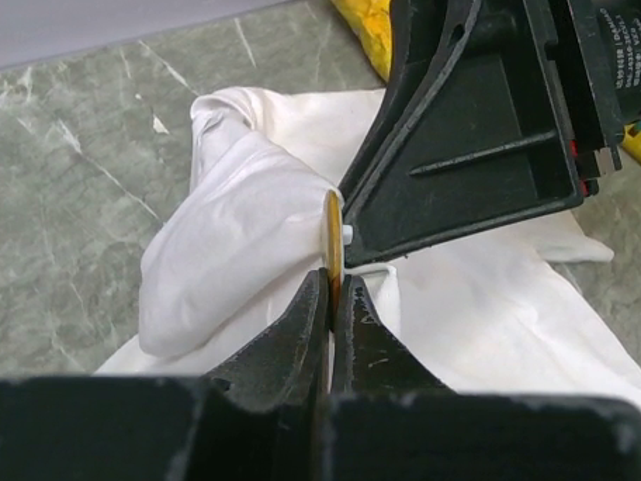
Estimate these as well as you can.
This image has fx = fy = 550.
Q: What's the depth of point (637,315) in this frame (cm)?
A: approximately 41.5 cm
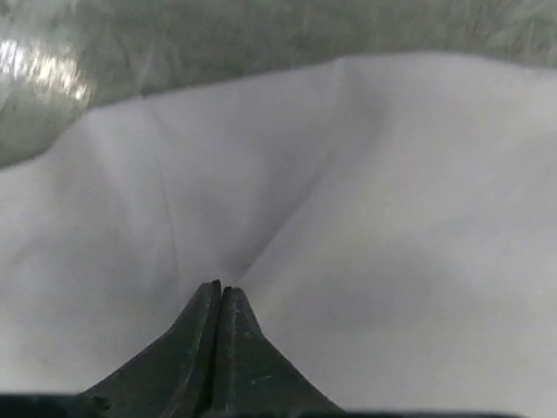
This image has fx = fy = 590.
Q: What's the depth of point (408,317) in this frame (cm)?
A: approximately 17.9 cm
